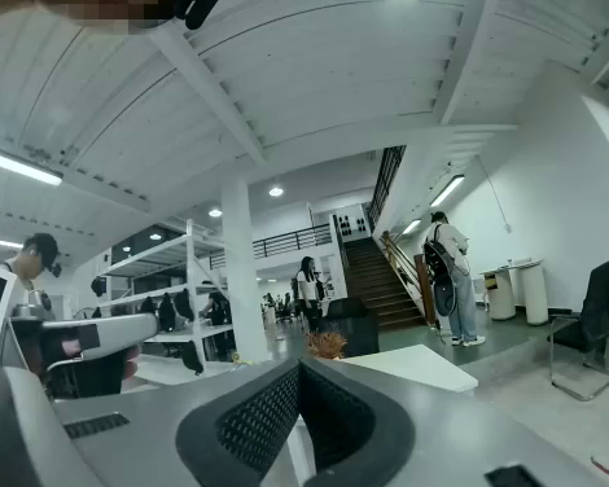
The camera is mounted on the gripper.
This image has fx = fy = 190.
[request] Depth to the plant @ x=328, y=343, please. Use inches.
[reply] about 36.8 in
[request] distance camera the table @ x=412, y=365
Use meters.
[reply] about 0.804 m
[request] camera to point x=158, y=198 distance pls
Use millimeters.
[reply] about 2360 mm
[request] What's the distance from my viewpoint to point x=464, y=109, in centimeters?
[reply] about 160.5 cm
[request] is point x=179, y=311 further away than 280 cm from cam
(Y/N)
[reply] N
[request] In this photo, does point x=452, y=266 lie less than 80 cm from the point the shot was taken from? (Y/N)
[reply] N
